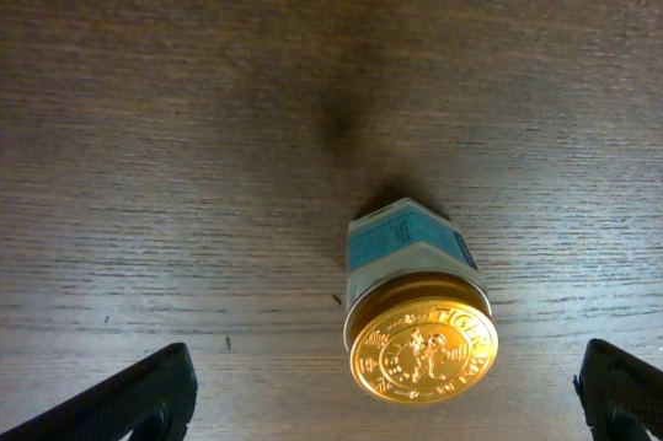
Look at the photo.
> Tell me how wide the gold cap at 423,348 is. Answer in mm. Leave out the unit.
38
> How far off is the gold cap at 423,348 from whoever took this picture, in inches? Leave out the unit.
3.9
